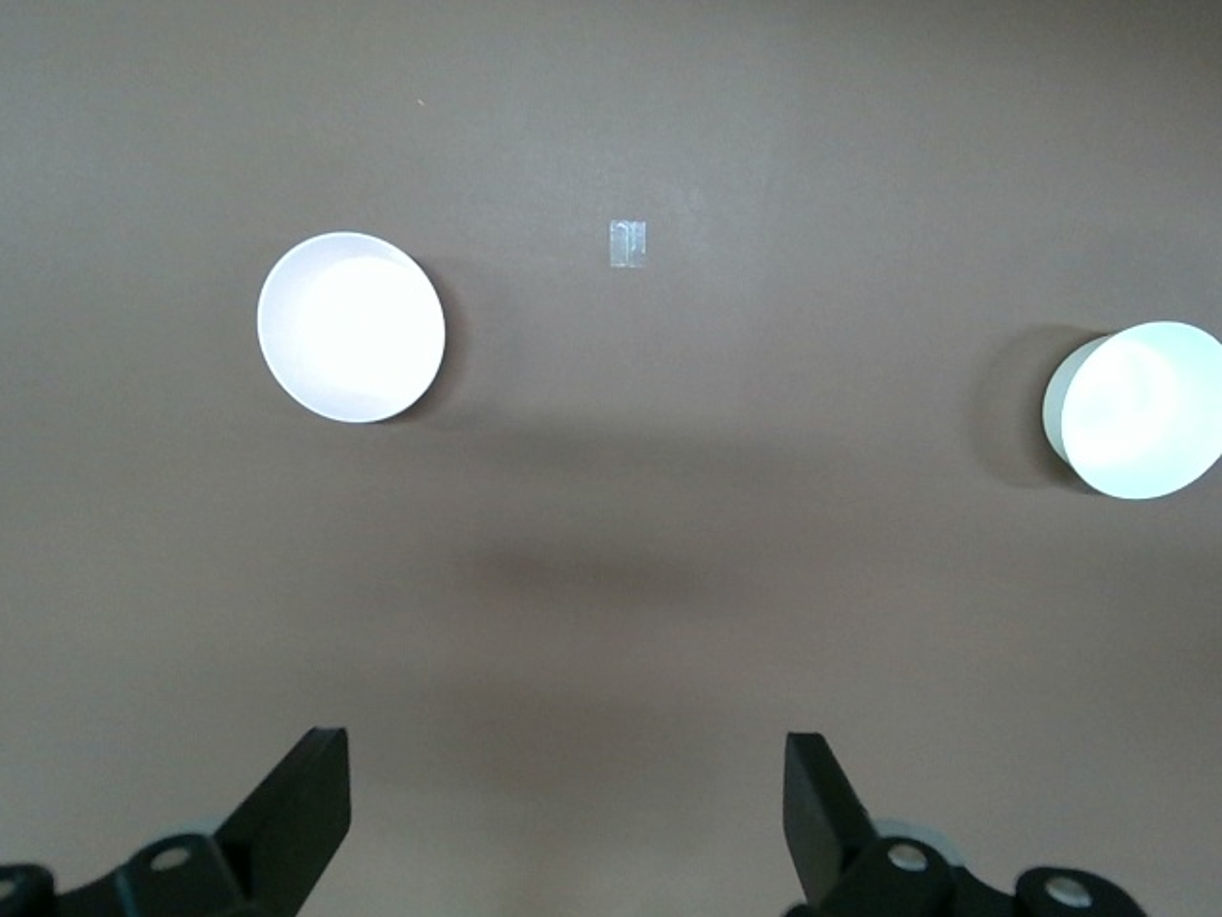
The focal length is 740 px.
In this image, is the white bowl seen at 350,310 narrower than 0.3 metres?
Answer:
Yes
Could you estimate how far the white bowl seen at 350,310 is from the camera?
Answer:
About 0.506 metres.
